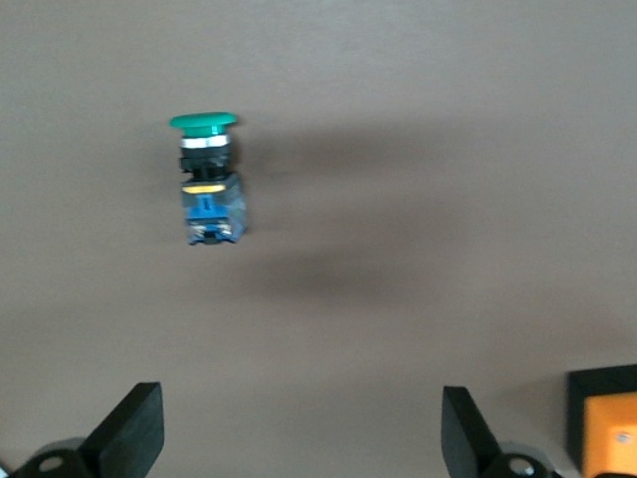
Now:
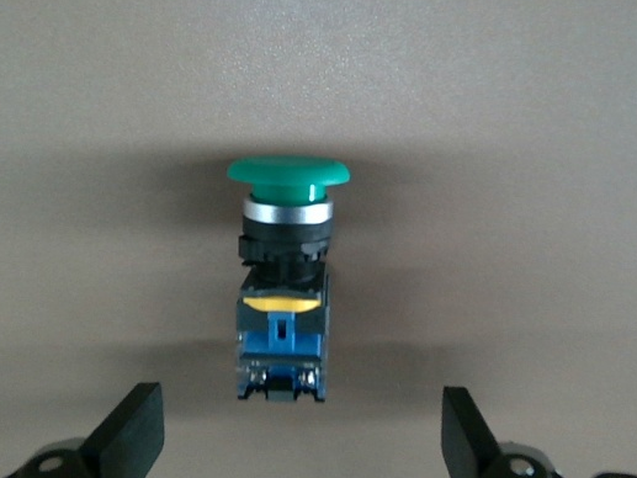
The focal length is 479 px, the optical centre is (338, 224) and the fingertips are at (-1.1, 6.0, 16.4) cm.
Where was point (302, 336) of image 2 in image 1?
[217, 207]
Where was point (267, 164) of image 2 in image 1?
[188, 117]
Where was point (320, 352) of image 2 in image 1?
[229, 215]
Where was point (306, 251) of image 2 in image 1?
[213, 161]
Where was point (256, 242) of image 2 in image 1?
[187, 159]
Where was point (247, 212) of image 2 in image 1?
[181, 144]
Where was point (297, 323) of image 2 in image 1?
[214, 200]
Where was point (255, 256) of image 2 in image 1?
[188, 167]
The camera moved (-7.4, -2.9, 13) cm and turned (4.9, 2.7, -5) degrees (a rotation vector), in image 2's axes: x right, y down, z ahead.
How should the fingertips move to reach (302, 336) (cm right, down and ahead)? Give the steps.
In image 1: (217, 207)
Lens distortion: small
Corrected for the turn = (217, 207) rotated by (-4.9, -2.7, 5) degrees = (193, 236)
Shift in x = 193 − 302 = -109 px
Pixels from centre = 193 − 338 = -145 px
Depth = (focal length × move right − pixels from centre × move ahead) / shift = (479 × (-7.4) − (-145) × 13) / (-109) = (-3544.6 − (-1885)) / (-109) = -1659.6 / (-109) = 15.2 cm
Right of the camera = (x − centre x) × depth / focal length = (302 − 338) × 15.2 / 479 = -1.1 cm
Down from the camera = (y − centre y) × depth / focal length = (336 − 224) × 15.2 / 479 = 3.6 cm
Offset = (right, down, depth) − fingertips = (-1.1, 3.6, 15.2) − (-1.1, 6.0, 16.4) = (0.0, -2.4, -1.2) cm
Is that point where the fingertips would close? no
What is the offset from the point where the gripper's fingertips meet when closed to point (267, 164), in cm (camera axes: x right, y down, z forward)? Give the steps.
In image 1: (188, 117)
Lens distortion: small
Corrected for the turn = (188, 117) rotated by (-4.9, -2.7, 5) degrees = (174, 144)
Shift in x = 174 − 267 = -93 px
Pixels from centre = 174 − 338 = -164 px
Depth = (focal length × move right − pixels from centre × move ahead) / shift = (479 × (-7.4) − (-164) × 13) / (-93) = (-3544.6 − (-2132)) / (-93) = -1412.6 / (-93) = 15.2 cm
Right of the camera = (x − centre x) × depth / focal length = (267 − 338) × 15.2 / 479 = -2.3 cm
Down from the camera = (y − centre y) × depth / focal length = (164 − 224) × 15.2 / 479 = -1.9 cm
Offset = (right, down, depth) − fingertips = (-2.3, -1.9, 15.2) − (-1.1, 6.0, 16.4) = (-1.2, -7.9, -1.2) cm
Is that point where the fingertips would close? no
